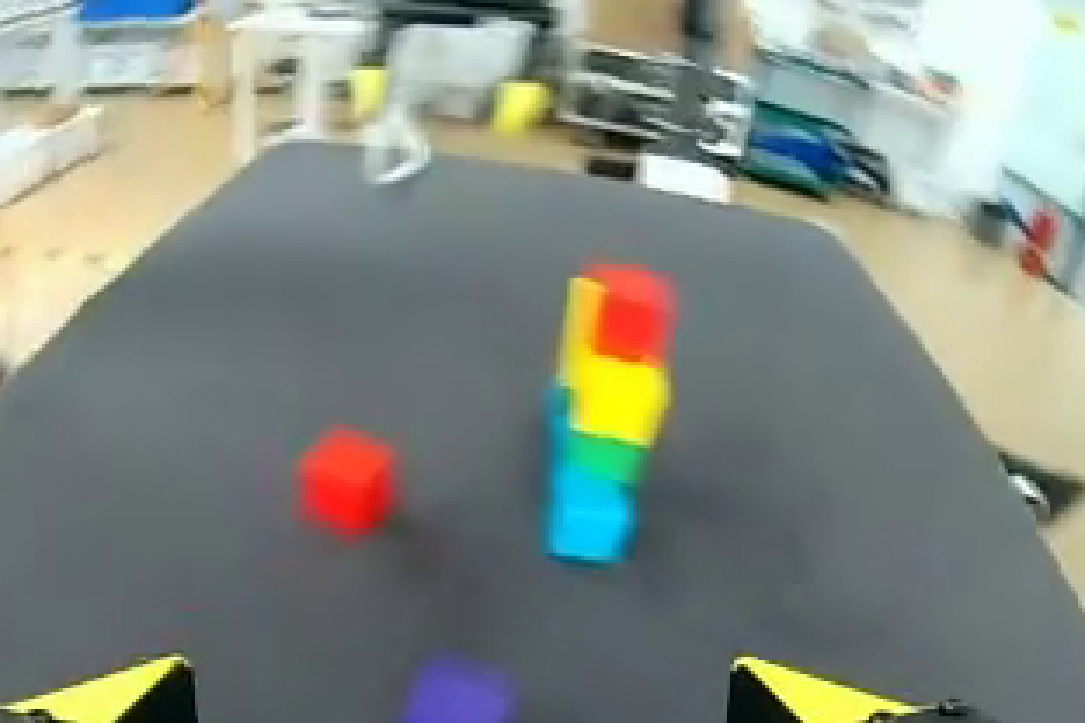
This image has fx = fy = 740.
Prompt: If I crop a thin strip at a time from the left side, which of the yellow cube at (617,394) or the red cube at (346,474) stays in the picture longer?
Response: The yellow cube

Prompt: If the photo is flipped horizontally, on which side of the red cube at (346,474) would the yellow cube at (617,394) appear: right or left?
Response: Left

